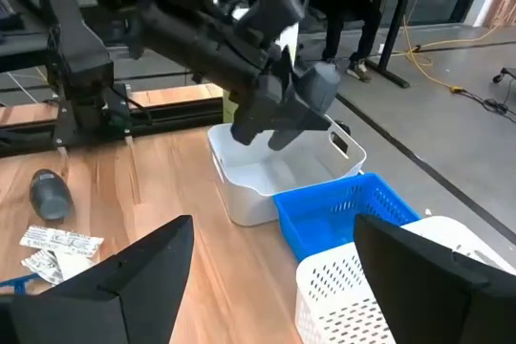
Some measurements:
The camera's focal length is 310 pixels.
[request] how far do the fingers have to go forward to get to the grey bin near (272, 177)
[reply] Close to 36.4 centimeters.
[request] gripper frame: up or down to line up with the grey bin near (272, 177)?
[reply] Move down.
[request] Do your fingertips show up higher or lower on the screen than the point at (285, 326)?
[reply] In the picture, the fingertips appear higher than the point at (285, 326).
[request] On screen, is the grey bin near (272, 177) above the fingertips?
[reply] Yes.
